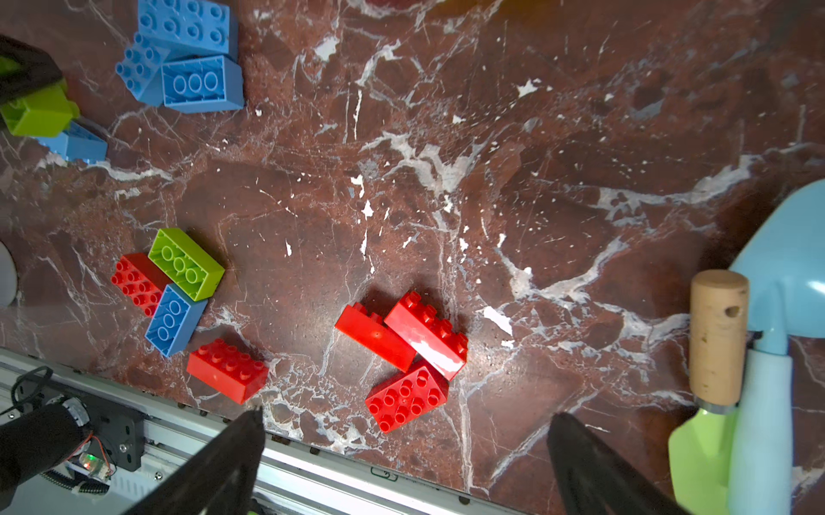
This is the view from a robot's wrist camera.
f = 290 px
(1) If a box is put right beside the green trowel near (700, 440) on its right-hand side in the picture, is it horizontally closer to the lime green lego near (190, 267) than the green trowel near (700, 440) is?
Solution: No.
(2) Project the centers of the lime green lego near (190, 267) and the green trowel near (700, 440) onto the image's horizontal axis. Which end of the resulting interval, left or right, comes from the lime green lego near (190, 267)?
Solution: Left.
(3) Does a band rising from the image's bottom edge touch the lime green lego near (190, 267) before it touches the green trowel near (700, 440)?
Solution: No.
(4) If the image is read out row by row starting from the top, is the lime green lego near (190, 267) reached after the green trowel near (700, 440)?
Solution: No.
